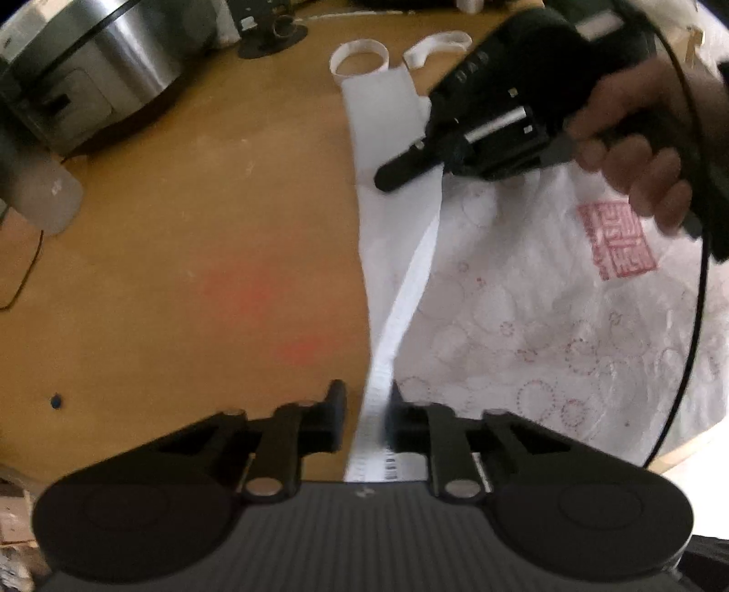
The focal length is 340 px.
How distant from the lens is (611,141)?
0.421 feet

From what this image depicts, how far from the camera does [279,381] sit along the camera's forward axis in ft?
0.623

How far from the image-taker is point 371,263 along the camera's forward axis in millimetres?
203

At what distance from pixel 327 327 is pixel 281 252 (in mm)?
61

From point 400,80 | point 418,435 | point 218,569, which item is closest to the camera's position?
point 218,569

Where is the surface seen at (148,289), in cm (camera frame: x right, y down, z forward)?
(-16.4, -1.4, 22.3)

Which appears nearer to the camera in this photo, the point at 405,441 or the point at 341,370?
the point at 405,441

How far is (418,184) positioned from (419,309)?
0.082 metres

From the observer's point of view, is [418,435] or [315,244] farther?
[315,244]

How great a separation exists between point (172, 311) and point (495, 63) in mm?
252

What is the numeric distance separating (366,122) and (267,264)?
0.125m

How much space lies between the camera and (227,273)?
0.713ft

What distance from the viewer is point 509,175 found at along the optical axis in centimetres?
19.8

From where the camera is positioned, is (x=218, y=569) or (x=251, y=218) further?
(x=251, y=218)

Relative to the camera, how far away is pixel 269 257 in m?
0.217

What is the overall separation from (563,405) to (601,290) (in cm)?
7.7

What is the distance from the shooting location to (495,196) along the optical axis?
7.97 inches

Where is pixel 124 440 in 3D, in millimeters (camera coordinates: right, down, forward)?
(-172, 97, 188)

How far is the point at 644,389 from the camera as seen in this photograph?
141 mm

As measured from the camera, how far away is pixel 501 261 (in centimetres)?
18.8

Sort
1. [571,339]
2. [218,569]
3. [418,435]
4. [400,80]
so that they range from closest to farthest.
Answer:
[218,569] → [418,435] → [571,339] → [400,80]

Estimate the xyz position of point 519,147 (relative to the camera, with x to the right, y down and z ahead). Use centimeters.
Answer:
(9.9, -10.0, 17.9)

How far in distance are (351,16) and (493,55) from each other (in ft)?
1.137
